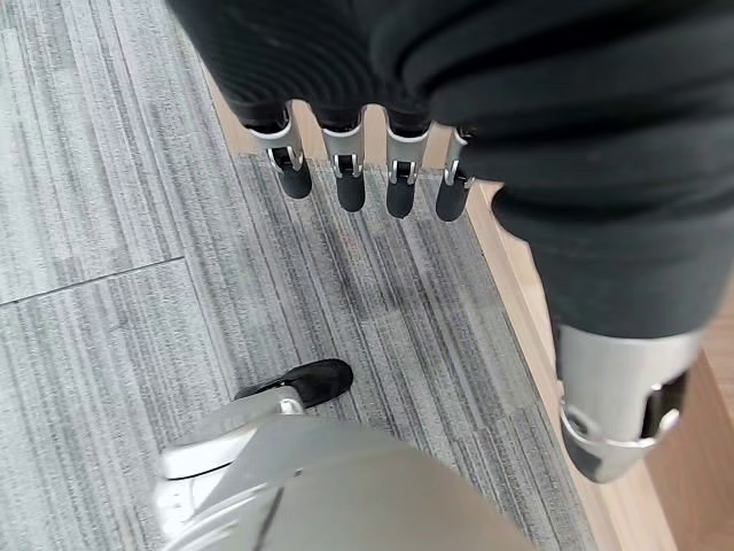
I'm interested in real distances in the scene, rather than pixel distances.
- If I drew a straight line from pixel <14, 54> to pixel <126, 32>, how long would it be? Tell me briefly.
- Approximately 17.0 cm.
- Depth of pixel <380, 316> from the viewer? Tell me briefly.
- The camera is 61.6 cm from pixel <380, 316>.
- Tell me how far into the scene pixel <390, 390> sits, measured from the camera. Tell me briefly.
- That's 60.1 cm.
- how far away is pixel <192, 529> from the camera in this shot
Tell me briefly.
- Approximately 14.7 cm.
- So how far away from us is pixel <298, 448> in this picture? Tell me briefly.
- 18.4 cm.
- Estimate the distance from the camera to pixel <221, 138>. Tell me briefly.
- Maybe 59.9 cm.
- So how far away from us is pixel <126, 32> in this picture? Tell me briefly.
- Pixel <126, 32> sits about 59.1 cm away.
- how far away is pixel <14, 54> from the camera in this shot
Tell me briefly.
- Somewhere near 54.6 cm.
